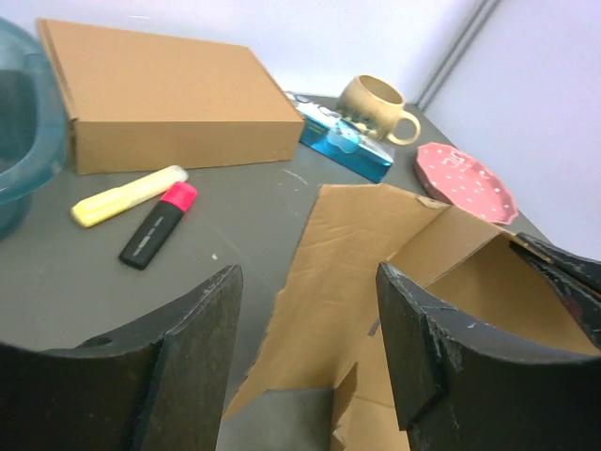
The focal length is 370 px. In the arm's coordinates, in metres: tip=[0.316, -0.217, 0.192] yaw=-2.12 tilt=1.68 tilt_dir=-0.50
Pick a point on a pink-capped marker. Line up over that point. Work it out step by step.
Pink-capped marker: at (157, 225)
Where the gripper would land: (219, 419)
Error right in the picture ≈ -0.089 m
Error up in the picture ≈ 0.147 m
Picture right, in the arm's axes = (cos(yaw), sin(yaw)) = (cos(-2.12), sin(-2.12)) = (-0.522, -0.853)
Picture up, in the arm's axes = (-sin(yaw), cos(yaw)) = (0.853, -0.522)
Move = error right × picture right + error up × picture up = -0.089 × (-0.522, -0.853) + 0.147 × (0.853, -0.522) = (0.172, -0.001) m
New position = tip + move = (0.316, -0.217) + (0.172, -0.001) = (0.488, -0.218) m
Distance to move = √(0.172² + (-0.001)²) = 0.172 m
Lined up to begin with (within 0.02 m)? 0.172 ≥ 0.02, so no
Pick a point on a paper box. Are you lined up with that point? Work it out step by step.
Paper box: at (322, 342)
Where the gripper would land: (219, 419)
Error right in the picture ≈ 0.055 m
Error up in the picture ≈ 0.041 m
Picture right, in the arm's axes = (cos(yaw), sin(yaw)) = (cos(-2.12), sin(-2.12)) = (-0.522, -0.853)
Picture up, in the arm's axes = (-sin(yaw), cos(yaw)) = (0.853, -0.522)
Move = error right × picture right + error up × picture up = 0.055 × (-0.522, -0.853) + 0.041 × (0.853, -0.522) = (0.006, -0.068) m
New position = tip + move = (0.316, -0.217) + (0.006, -0.068) = (0.322, -0.285) m
Distance to move = √(0.006² + (-0.068)²) = 0.068 m
Lined up (within 0.02 m)? 0.068 ≥ 0.02, so no
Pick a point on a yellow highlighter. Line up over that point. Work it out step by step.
Yellow highlighter: at (107, 204)
Where the gripper would land: (219, 419)
Error right in the picture ≈ -0.136 m
Error up in the picture ≈ 0.156 m
Picture right, in the arm's axes = (cos(yaw), sin(yaw)) = (cos(-2.12), sin(-2.12)) = (-0.522, -0.853)
Picture up, in the arm's axes = (-sin(yaw), cos(yaw)) = (0.853, -0.522)
Move = error right × picture right + error up × picture up = -0.136 × (-0.522, -0.853) + 0.156 × (0.853, -0.522) = (0.204, 0.035) m
New position = tip + move = (0.316, -0.217) + (0.204, 0.035) = (0.520, -0.182) m
Distance to move = √(0.204² + 0.035²) = 0.207 m
Lined up to begin with (within 0.02 m)? 0.207 ≥ 0.02, so no
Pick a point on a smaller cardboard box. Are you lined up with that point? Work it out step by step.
Smaller cardboard box: at (155, 102)
Where the gripper would land: (219, 419)
Error right in the picture ≈ -0.132 m
Error up in the picture ≈ 0.263 m
Picture right, in the arm's axes = (cos(yaw), sin(yaw)) = (cos(-2.12), sin(-2.12)) = (-0.522, -0.853)
Picture up, in the arm's axes = (-sin(yaw), cos(yaw)) = (0.853, -0.522)
Move = error right × picture right + error up × picture up = -0.132 × (-0.522, -0.853) + 0.263 × (0.853, -0.522) = (0.293, -0.025) m
New position = tip + move = (0.316, -0.217) + (0.293, -0.025) = (0.609, -0.242) m
Distance to move = √(0.293² + (-0.025)²) = 0.294 m
Lined up (within 0.02 m)? 0.294 ≥ 0.02, so no
